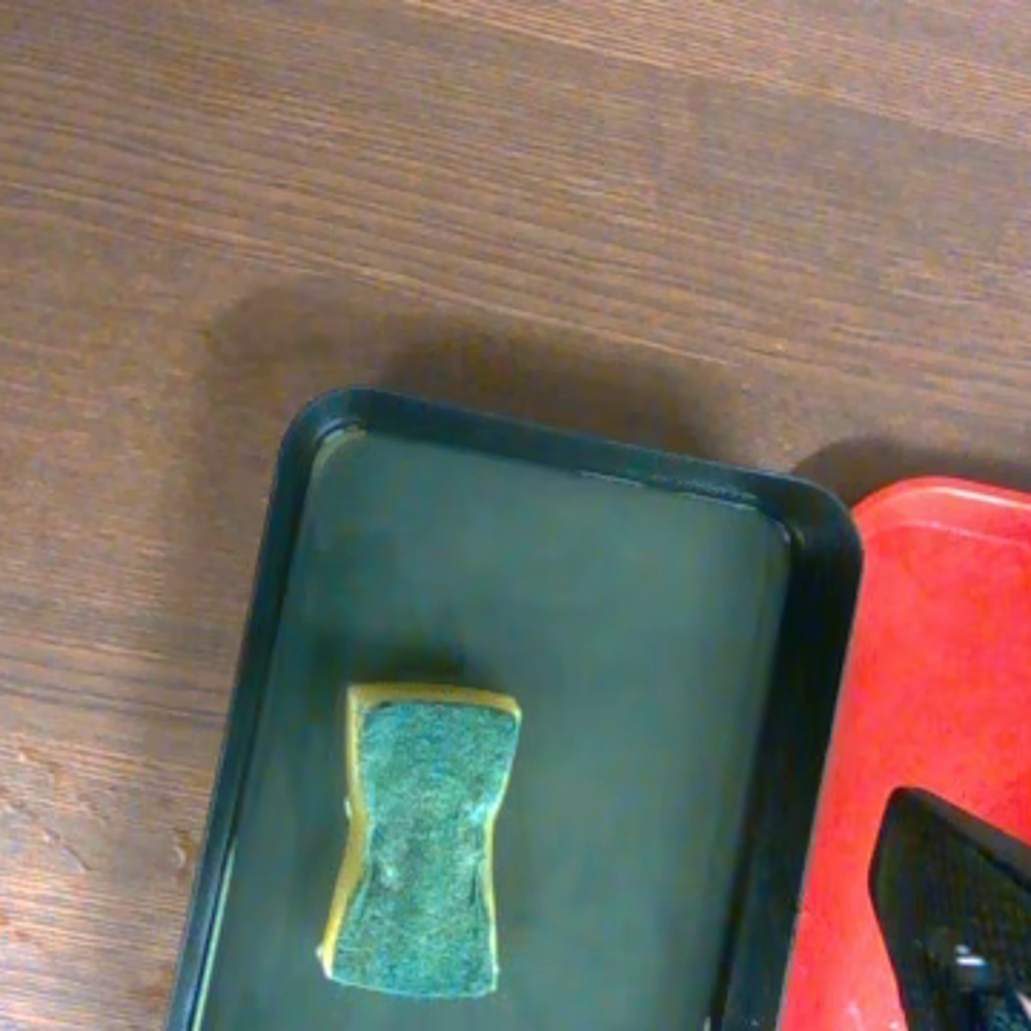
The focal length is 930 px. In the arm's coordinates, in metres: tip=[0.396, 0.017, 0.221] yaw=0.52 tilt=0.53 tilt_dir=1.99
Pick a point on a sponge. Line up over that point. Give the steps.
Sponge: at (431, 734)
Spot straight below the gripper: (379, 663)
Error right in the picture ~ 0.016 m
Error up in the picture ~ -0.020 m
Picture right, in the arm's axes = (cos(yaw), sin(yaw)) = (cos(0.52), sin(0.52)) = (0.868, 0.497)
Picture up, in the arm's axes = (-sin(yaw), cos(yaw)) = (-0.497, 0.868)
Move = error right * picture right + error up * picture up = 0.016 * (0.868, 0.497) + (-0.020) * (-0.497, 0.868) = (0.024, -0.009) m
Goal = tip + move = (0.396, 0.017) + (0.024, -0.009) = (0.420, 0.008) m
Distance to move = sqrt(0.024**2 + (-0.009)**2) = 0.026 m
Lined up already (within 0.02 m)? 0.026 >= 0.02, so no
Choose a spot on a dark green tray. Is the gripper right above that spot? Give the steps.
Dark green tray: at (614, 582)
Spot straight below the gripper: (379, 663)
Error right in the picture ~ 0.082 m
Error up in the picture ~ 0.029 m
Picture right, in the arm's axes = (cos(yaw), sin(yaw)) = (cos(0.52), sin(0.52)) = (0.868, 0.497)
Picture up, in the arm's axes = (-sin(yaw), cos(yaw)) = (-0.497, 0.868)
Move = error right * picture right + error up * picture up = 0.082 * (0.868, 0.497) + 0.029 * (-0.497, 0.868) = (0.057, 0.066) m
Goal = tip + move = (0.396, 0.017) + (0.057, 0.066) = (0.453, 0.083) m
Distance to move = sqrt(0.057**2 + 0.066**2) = 0.087 m
Lined up (within 0.02 m)? 0.087 >= 0.02, so no
